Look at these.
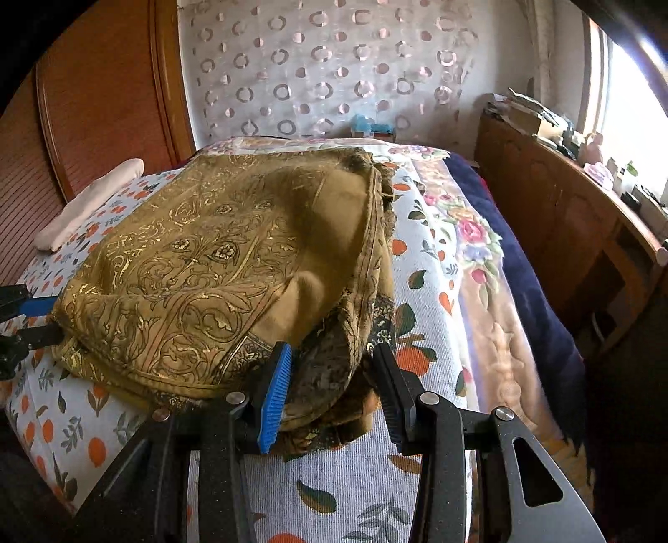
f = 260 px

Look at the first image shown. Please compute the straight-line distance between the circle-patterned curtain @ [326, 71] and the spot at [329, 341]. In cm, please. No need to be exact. 200 centimeters
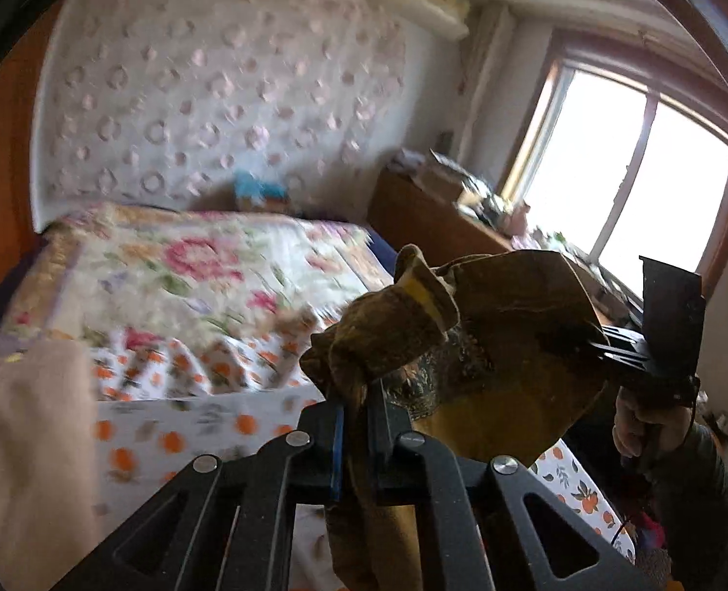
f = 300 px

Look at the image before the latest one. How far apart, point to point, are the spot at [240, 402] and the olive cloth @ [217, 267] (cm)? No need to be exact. 12 centimeters
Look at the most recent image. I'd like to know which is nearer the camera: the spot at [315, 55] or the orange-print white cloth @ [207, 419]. the orange-print white cloth @ [207, 419]
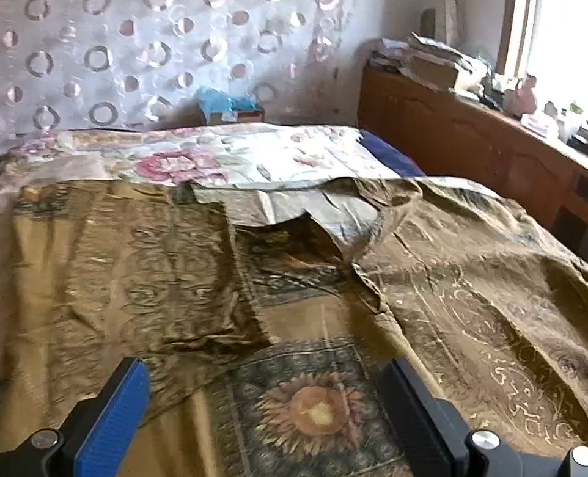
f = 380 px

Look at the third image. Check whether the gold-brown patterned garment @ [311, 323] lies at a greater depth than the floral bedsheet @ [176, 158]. no
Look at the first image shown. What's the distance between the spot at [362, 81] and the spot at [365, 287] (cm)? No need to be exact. 196 centimeters
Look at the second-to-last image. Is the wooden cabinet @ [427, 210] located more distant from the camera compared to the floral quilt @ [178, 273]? yes
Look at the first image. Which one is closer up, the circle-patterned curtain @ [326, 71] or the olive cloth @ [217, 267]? the olive cloth
